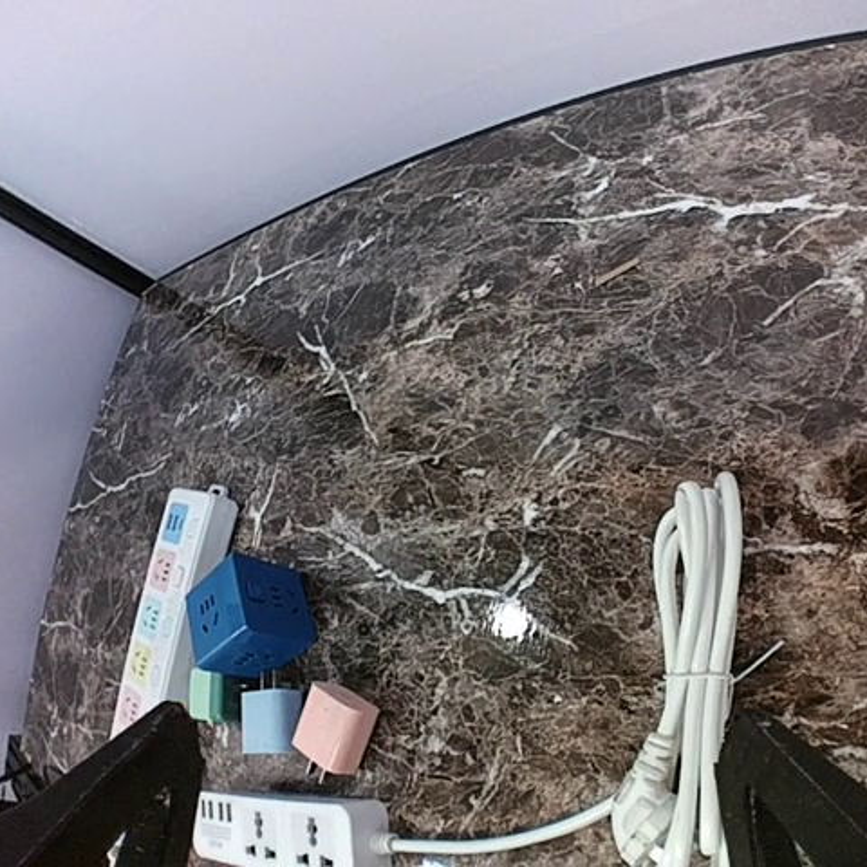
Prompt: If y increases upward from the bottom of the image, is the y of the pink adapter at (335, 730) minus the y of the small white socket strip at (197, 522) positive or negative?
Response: negative

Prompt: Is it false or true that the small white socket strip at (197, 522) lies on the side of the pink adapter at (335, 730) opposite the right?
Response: true

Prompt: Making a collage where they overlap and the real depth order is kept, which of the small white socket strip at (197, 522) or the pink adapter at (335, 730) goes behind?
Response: the small white socket strip

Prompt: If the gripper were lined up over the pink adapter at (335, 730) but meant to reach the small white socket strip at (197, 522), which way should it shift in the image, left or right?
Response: left

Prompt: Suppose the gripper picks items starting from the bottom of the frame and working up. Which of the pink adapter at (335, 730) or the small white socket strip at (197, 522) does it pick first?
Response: the pink adapter

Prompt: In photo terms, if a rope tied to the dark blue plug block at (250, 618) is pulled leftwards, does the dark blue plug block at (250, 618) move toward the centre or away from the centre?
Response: away from the centre

